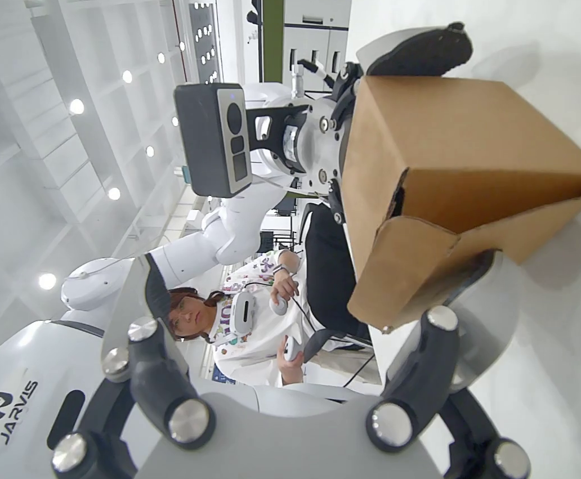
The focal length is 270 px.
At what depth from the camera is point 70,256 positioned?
174.39 inches

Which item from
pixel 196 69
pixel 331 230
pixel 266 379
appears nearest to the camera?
pixel 331 230

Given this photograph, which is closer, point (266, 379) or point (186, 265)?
point (186, 265)

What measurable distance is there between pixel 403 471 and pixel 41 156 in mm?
5558

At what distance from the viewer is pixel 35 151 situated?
3858 mm

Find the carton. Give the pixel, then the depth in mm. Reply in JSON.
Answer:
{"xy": [456, 125], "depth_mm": 99}

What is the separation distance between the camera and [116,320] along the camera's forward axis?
0.300 ft

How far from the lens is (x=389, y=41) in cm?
12.3

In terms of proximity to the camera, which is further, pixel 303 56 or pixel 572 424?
pixel 303 56

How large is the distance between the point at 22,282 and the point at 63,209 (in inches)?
50.37

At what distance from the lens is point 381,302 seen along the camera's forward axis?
0.411 feet

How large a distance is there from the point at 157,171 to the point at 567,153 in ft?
23.48

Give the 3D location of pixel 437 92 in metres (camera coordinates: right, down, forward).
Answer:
(0.068, -0.069, 0.117)

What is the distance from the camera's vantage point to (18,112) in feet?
11.58

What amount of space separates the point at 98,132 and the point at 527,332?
20.251ft

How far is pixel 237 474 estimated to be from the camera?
4.9 cm

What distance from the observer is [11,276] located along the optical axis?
3.64 meters

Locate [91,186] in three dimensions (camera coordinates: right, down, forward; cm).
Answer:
(-356.0, -95.1, 475.9)
